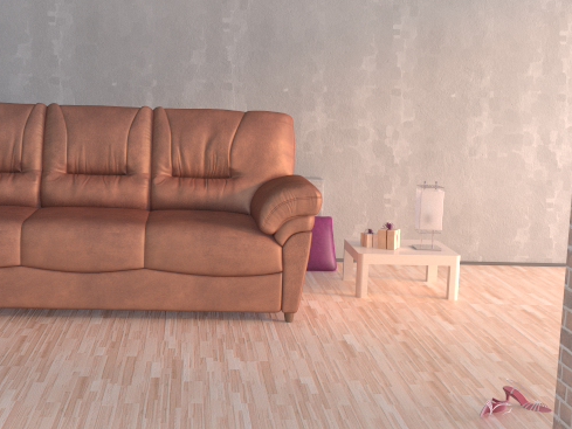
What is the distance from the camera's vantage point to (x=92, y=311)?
4.94 metres

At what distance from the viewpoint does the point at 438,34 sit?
6.48m

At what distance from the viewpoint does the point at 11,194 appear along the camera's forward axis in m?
5.22

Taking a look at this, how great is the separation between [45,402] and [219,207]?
78.6 inches

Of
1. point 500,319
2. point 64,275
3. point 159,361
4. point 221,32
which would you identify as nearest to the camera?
point 159,361

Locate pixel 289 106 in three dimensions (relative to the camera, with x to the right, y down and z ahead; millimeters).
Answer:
(20, -665, 6458)

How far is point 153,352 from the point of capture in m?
4.24

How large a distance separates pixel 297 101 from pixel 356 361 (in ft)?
8.53

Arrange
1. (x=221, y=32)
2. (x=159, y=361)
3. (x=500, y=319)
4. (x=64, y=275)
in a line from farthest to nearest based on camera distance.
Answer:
1. (x=221, y=32)
2. (x=500, y=319)
3. (x=64, y=275)
4. (x=159, y=361)

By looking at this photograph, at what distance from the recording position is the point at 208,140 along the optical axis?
542 centimetres

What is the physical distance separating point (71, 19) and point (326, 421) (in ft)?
12.0

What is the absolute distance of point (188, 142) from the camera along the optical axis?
540 cm

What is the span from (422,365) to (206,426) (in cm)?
118

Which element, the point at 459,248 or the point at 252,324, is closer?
the point at 252,324

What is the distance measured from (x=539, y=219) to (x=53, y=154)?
3.16 metres

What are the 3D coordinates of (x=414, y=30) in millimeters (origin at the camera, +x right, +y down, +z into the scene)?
(792, -1131, 6467)

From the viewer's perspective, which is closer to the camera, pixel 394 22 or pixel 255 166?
pixel 255 166

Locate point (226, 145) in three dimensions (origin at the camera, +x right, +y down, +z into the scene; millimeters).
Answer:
(-312, -359, 5417)

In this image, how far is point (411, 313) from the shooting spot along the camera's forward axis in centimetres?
516

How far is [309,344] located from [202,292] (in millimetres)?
610

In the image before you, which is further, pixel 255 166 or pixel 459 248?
pixel 459 248

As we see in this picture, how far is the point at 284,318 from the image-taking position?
487cm

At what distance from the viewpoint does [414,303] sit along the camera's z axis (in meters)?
5.42
